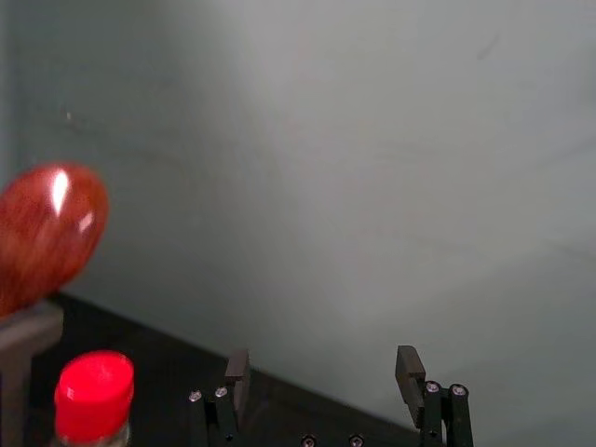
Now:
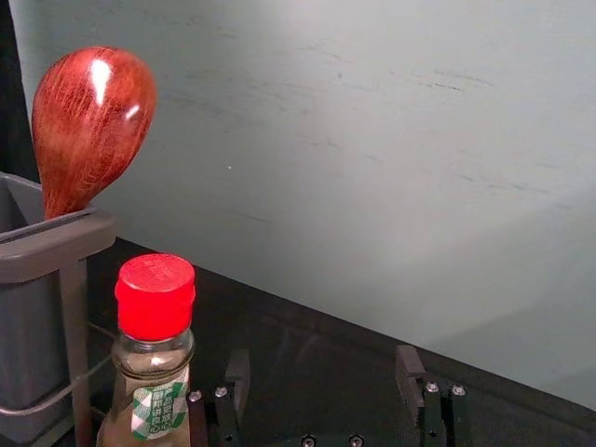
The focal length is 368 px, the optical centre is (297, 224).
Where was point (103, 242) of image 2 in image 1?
[50, 337]
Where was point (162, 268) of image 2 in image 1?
[101, 370]
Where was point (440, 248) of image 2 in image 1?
[395, 303]
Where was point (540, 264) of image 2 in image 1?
[487, 320]
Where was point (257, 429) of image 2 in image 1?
out of view
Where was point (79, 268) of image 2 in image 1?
[22, 366]
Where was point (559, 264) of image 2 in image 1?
[503, 321]
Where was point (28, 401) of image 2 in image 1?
out of view
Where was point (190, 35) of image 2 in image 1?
[161, 97]
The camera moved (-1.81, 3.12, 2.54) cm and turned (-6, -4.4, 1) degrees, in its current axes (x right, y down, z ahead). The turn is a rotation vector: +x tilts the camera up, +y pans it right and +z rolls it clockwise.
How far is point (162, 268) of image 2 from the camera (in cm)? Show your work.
Same point in image 1: (101, 370)
Lens distortion: small
Corrected for the turn = (101, 370) rotated by (6, 4.4, -1) degrees = (144, 326)
Shift in y = 326 - 268 = 58 px
Pixels from centre = 326 - 224 = 102 px
Depth = (focal length * move down - pixels from centre * move ahead) / shift = (368 * 3.12 - 102 * 2.54) / 58 = (1148.16 - 259.08) / 58 = 889.08 / 58 = 15.3 cm
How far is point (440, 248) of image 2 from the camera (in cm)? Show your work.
Same point in image 1: (395, 303)
Lens distortion: small
Corrected for the turn = (395, 303) rotated by (6, 4.4, -1) degrees = (425, 263)
Shift in x = 425 - 440 = -15 px
Pixels from centre = 425 - 297 = 128 px
Depth = (focal length * move right - pixels from centre * move ahead) / shift = (368 * (-1.81) - 128 * 2.54) / (-15) = (-666.08 - 325.12) / (-15) = -991.2 / (-15) = 66.1 cm
